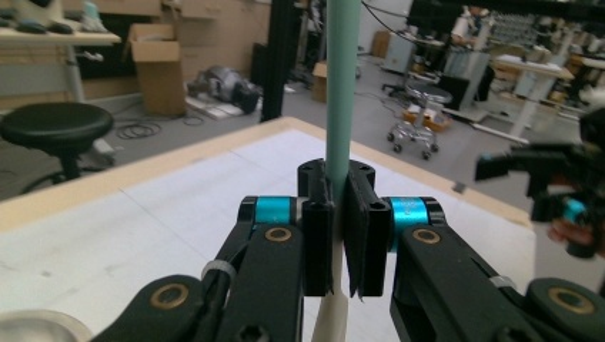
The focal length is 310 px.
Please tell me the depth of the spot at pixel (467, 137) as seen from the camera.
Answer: 277.3 cm.
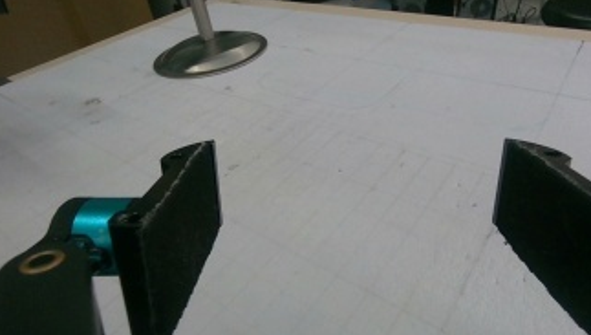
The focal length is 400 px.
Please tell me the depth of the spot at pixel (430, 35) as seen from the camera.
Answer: 46.4 cm.
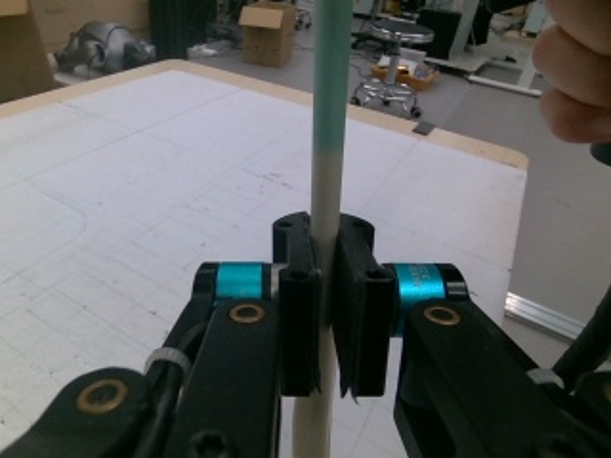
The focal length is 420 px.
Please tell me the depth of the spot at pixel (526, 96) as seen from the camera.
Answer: 289.5 cm.
